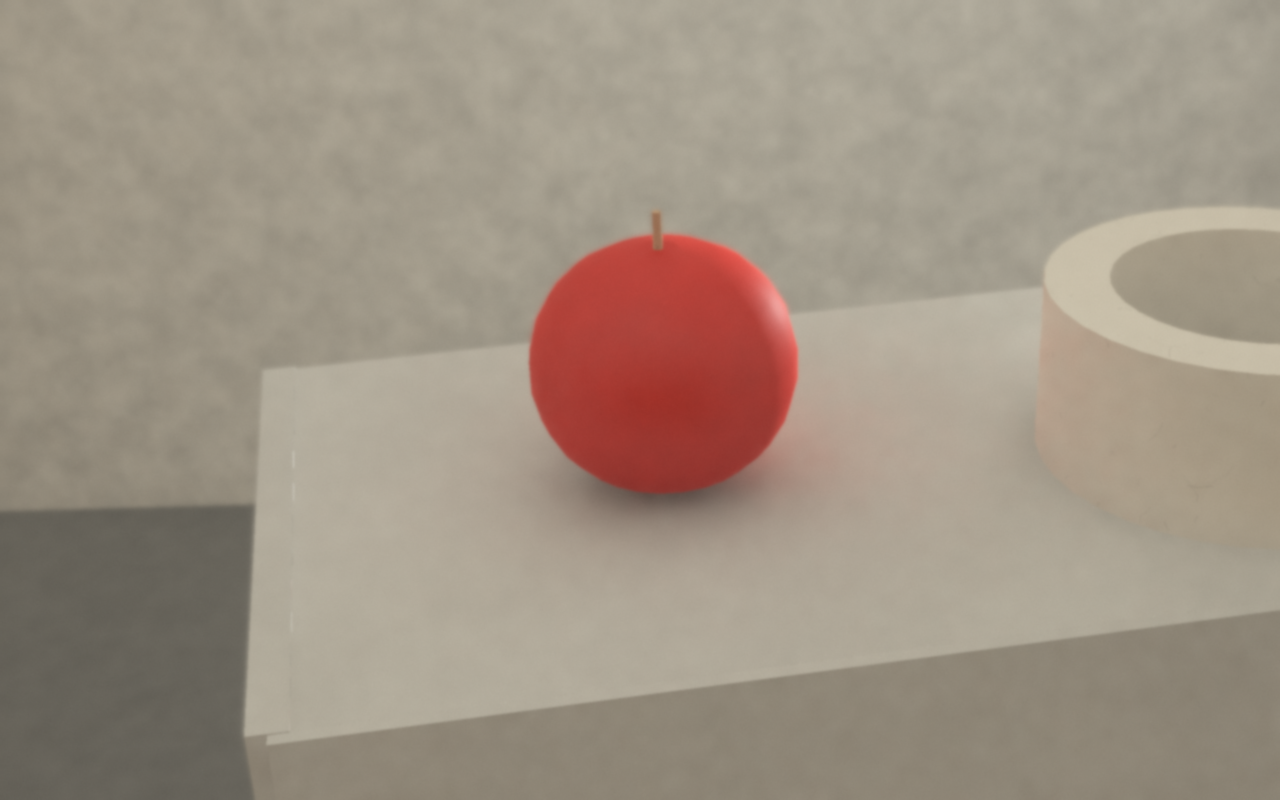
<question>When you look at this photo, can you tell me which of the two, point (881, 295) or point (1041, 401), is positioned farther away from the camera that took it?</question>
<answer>Point (881, 295), I'd say.</answer>
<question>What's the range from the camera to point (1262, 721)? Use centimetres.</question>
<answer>Around 44.8 cm.</answer>
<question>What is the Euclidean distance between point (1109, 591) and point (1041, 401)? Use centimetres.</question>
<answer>Around 7.3 cm.</answer>
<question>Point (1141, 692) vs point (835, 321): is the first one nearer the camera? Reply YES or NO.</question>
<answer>YES</answer>
